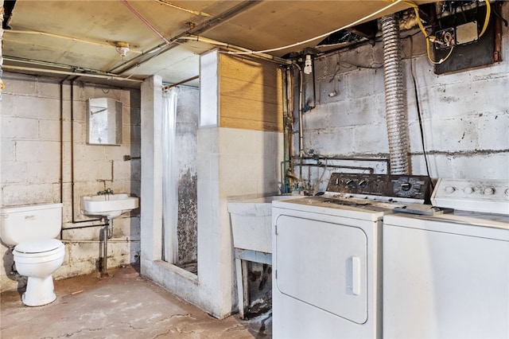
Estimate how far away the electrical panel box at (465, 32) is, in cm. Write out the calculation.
Edge pixels: (467, 22), (467, 43)
Physical size ≈ 11.7 cm
Apparent size = 43 − 22 = 21 px
Focal length ≈ 340 px
Depth = focal length × physical size ÷ apparent size = 340 × 11.7 ÷ 21 = 189.4 cm
